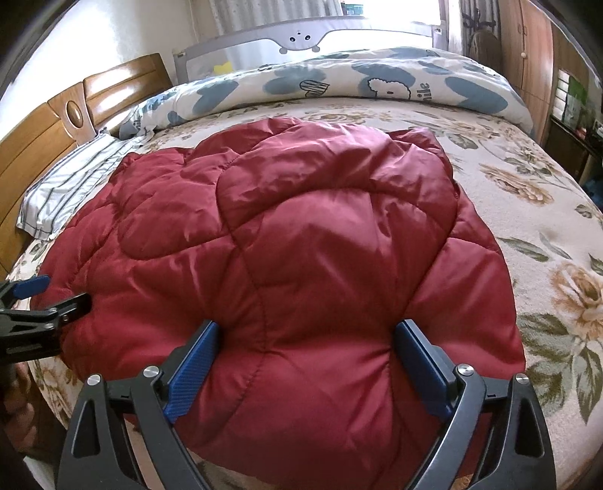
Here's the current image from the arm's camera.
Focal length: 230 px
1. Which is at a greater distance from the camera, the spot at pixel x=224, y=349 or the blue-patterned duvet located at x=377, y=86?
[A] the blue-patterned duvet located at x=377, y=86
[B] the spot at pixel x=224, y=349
A
